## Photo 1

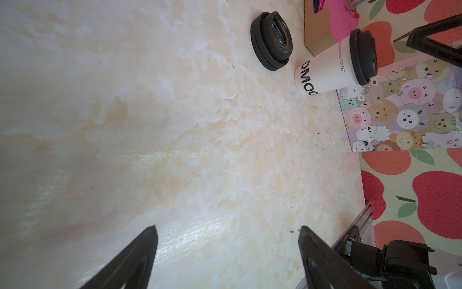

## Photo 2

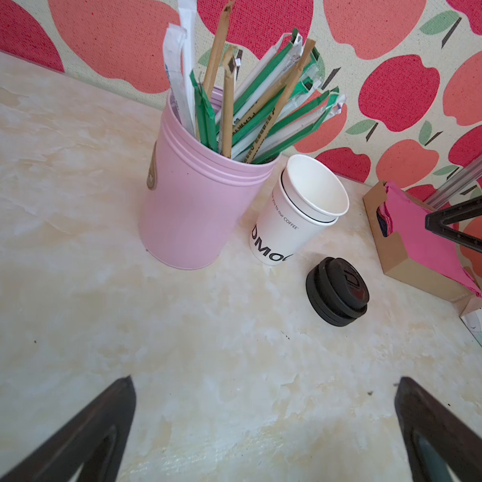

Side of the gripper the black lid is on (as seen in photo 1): right
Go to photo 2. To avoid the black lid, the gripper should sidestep left.
